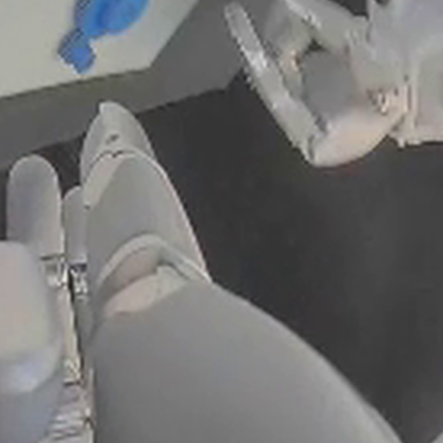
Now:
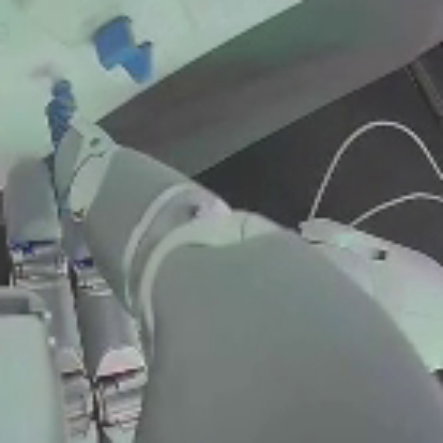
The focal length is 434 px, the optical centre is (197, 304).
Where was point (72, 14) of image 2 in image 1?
out of view
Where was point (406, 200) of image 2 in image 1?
out of view
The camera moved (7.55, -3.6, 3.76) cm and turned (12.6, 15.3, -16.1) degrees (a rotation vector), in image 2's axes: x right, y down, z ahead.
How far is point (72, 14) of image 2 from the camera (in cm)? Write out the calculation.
Match in image 1: out of view, so can't triangulate
Depth ≈ 21.4 cm
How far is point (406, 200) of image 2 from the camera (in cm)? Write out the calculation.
Match in image 1: out of view, so can't triangulate
Depth ≈ 69.6 cm
